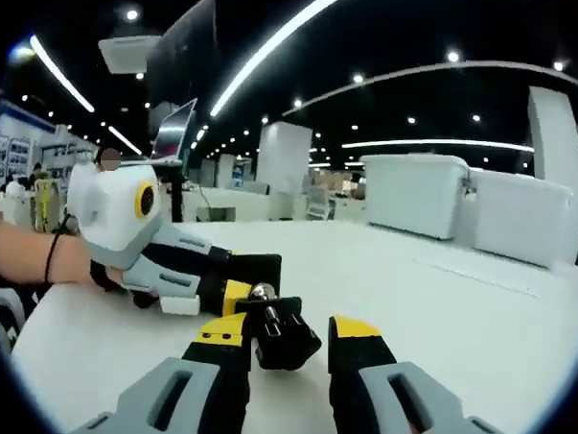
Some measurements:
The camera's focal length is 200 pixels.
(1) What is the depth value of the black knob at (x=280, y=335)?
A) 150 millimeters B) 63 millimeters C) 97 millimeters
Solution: C)
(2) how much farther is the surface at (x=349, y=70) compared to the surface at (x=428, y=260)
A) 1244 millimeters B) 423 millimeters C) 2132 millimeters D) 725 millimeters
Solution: C)
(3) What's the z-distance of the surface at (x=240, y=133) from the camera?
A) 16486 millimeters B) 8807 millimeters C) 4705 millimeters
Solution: C)
